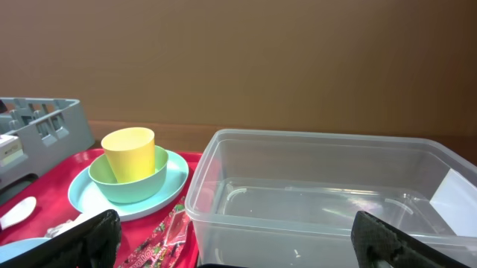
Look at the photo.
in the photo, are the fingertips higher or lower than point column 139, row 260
higher
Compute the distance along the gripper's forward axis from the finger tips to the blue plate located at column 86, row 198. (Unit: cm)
21.8
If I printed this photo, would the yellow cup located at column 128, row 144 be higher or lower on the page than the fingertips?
higher
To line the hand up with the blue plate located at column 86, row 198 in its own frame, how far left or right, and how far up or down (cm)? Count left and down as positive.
[22.9, 17.1]
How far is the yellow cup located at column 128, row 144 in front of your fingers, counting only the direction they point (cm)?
25.3
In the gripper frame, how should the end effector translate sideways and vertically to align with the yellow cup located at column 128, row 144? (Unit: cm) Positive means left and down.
[16.5, 9.6]
